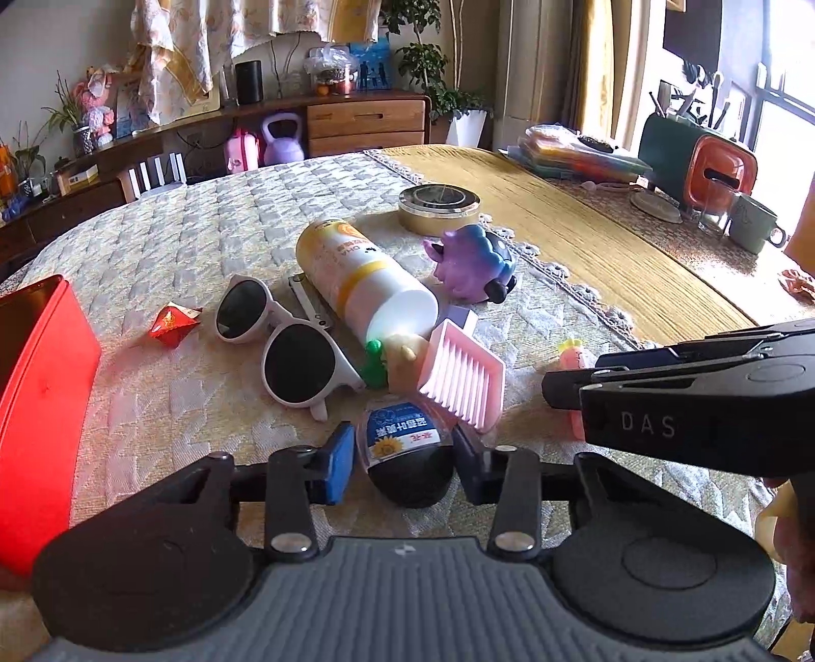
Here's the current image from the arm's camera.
Reply with right or left: which side of the red wrapper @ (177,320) is the purple toy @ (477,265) on in the image? Answer in JSON. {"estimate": "right"}
For the quilted cloth @ (162,408), the stationary target, which direction must the purple toy be moved horizontally in the image? Answer in JSON. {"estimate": "left"}
Can you tell me if the purple toy is narrow enough for a gripper that opens to 100 millimetres? Answer in JSON. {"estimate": true}
Which vertical direction in the image is the purple toy from the quilted cloth @ (162,408)? Answer up or down. Answer in JSON. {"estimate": "up"}
